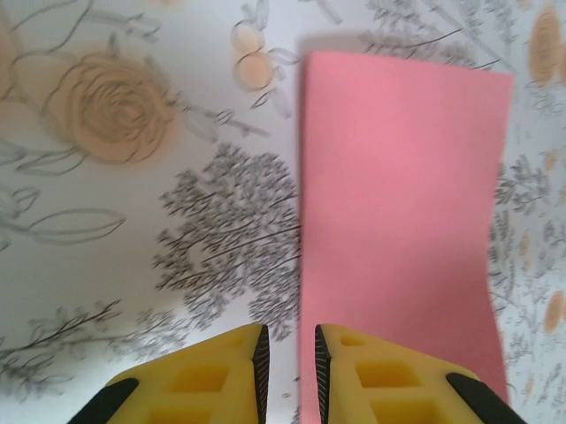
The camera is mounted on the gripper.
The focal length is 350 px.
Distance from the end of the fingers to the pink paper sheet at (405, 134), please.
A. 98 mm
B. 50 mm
A.
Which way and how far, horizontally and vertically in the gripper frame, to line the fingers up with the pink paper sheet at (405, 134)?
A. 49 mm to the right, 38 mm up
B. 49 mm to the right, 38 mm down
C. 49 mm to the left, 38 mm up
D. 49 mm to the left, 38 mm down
A.
